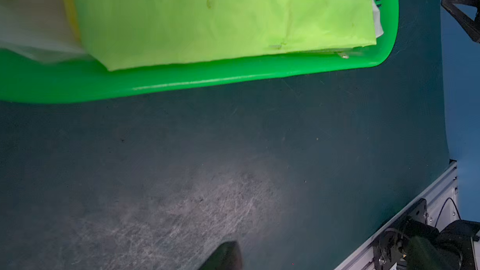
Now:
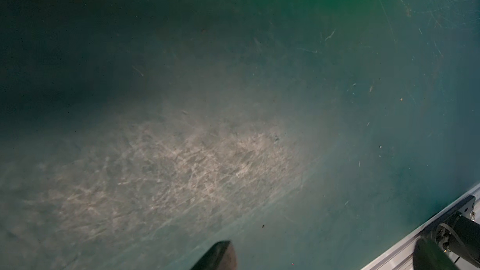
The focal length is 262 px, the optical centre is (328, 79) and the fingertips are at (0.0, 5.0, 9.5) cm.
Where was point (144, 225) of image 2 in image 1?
out of view
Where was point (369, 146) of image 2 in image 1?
[295, 183]
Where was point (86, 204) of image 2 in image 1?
out of view
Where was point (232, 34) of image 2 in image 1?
[147, 136]
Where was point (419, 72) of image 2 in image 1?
[331, 112]
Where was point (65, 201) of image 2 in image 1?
out of view
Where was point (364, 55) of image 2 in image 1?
[271, 116]
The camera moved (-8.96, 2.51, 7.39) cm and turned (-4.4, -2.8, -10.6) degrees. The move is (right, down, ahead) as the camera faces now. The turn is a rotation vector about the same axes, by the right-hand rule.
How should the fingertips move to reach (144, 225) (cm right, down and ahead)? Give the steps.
In image 1: out of view, so can't triangulate
Depth ≈ 14.9 cm
Right of the camera ≈ -10.5 cm
Down from the camera ≈ 7.8 cm
Offset = (right, down, depth) - fingertips = (-10.5, 7.8, 14.9) - (0.0, 5.0, 9.5) = (-10.5, 2.8, 5.4) cm
Is that point where the fingertips would close? no
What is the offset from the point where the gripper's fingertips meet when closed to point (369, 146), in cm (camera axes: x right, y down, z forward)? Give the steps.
In image 1: (295, 183)
Lens distortion: small
With the camera's turn undone = (295, 183) rotated by (4.4, 2.8, 10.6) degrees = (292, 154)
Disparity in x = 292 - 369 = -77 px
Pixels from centre = 292 - 328 = -36 px
Depth = (focal length × move right - pixels from centre × move ahead) / disparity = (262 × (-8.96) - (-36) × 7.39) / (-77) = (-2347.52 - (-266.04)) / (-77) = -2081.48 / (-77) = 27.0 cm
Right of the camera ≈ 4.2 cm
Down from the camera ≈ 6.5 cm
Offset = (right, down, depth) - fingertips = (4.2, 6.5, 27.0) - (0.0, 5.0, 9.5) = (4.2, 1.5, 17.5) cm
Is that point where the fingertips would close? no
